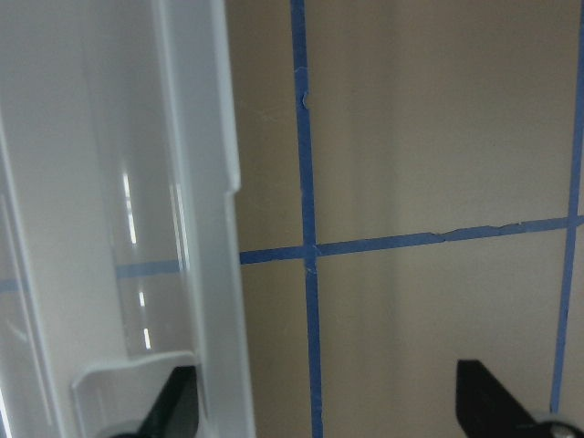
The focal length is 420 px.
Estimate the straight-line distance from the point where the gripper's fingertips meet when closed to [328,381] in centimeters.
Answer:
21.9

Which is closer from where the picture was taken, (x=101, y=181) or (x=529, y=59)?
(x=101, y=181)

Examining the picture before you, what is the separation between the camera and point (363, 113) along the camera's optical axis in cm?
32.0

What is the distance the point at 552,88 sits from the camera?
0.346 m

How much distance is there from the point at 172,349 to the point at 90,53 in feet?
0.725

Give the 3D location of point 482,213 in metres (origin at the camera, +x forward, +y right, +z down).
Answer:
(0.357, 0.156, -0.002)

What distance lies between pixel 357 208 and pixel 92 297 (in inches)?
8.26

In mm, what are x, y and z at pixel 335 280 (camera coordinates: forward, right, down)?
(344, 31, 53)

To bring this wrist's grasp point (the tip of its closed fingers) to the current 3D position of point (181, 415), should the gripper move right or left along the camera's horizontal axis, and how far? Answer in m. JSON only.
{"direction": "left", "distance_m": 0.045}

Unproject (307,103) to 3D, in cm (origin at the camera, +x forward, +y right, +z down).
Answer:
(31.0, 0.7, -8.3)

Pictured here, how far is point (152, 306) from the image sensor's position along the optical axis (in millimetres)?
319

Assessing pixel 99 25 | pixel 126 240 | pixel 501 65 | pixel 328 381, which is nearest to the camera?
pixel 99 25

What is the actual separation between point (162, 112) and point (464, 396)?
0.823ft

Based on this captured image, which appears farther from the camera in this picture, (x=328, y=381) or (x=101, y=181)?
(x=328, y=381)

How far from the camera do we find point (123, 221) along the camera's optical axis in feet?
0.993

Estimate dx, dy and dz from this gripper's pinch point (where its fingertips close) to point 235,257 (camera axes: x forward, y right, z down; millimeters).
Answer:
(165, -58, -28)

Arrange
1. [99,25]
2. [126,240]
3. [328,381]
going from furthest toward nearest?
[328,381] → [126,240] → [99,25]

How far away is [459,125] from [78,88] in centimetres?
28.1

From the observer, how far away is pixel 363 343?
36.1 cm

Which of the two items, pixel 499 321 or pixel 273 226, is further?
pixel 499 321

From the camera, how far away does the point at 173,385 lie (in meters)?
0.129

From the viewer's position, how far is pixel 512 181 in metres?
0.356

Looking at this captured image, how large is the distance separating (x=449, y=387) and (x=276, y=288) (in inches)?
7.56

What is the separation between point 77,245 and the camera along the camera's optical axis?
0.300 meters

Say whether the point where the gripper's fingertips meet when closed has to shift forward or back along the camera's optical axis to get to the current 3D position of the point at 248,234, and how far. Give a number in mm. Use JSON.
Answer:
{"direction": "forward", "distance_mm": 163}

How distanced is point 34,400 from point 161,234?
0.160 meters

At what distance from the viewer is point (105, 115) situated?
0.940ft
